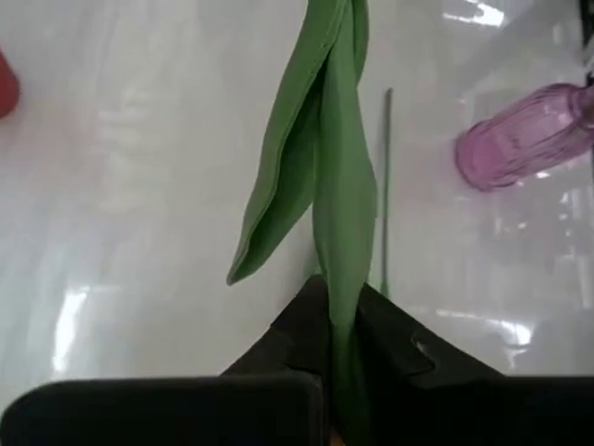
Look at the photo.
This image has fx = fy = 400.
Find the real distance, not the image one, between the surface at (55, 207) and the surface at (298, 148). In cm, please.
22.2 cm
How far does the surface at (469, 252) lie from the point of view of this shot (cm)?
35.6 cm
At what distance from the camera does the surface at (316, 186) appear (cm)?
10.1 cm
